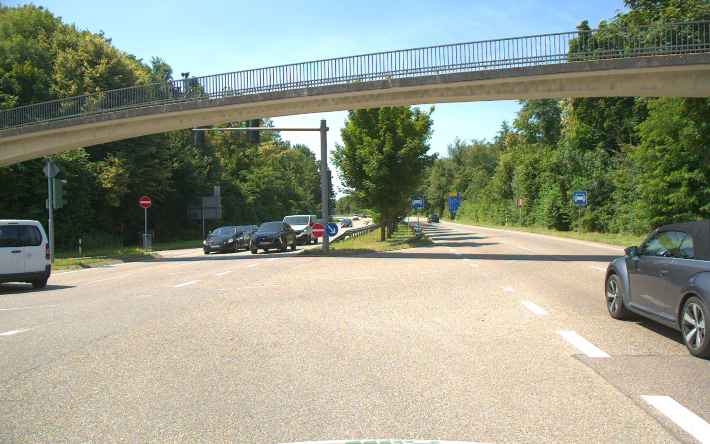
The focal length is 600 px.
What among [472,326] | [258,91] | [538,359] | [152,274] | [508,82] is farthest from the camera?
[258,91]

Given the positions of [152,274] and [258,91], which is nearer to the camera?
[152,274]

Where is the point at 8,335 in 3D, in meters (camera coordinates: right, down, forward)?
(-5.06, 1.60, 8.59)

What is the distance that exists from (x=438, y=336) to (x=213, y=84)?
64.4ft

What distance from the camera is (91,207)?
47.5 metres

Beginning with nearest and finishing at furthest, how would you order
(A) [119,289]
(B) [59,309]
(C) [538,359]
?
(C) [538,359]
(B) [59,309]
(A) [119,289]

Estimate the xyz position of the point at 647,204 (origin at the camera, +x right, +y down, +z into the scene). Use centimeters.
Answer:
(1497, -67, 3118)

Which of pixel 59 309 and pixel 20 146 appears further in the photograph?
pixel 20 146

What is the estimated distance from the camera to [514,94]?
833 inches

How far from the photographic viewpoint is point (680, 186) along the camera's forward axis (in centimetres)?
2966

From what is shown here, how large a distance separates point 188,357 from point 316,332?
1932mm

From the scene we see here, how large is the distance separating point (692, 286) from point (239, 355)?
535 cm

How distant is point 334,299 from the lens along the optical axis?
1149 cm

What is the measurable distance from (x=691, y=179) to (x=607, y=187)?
10.6 meters

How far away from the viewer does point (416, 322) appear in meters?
8.87

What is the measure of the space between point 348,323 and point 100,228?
4452 centimetres

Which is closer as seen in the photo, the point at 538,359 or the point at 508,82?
the point at 538,359

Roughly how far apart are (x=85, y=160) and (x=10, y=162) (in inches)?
366

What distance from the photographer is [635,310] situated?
8.62 metres

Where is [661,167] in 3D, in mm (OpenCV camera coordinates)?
(15326, -2480, 30417)

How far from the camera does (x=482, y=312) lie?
385 inches

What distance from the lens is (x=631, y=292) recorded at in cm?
865

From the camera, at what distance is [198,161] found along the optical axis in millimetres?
55027
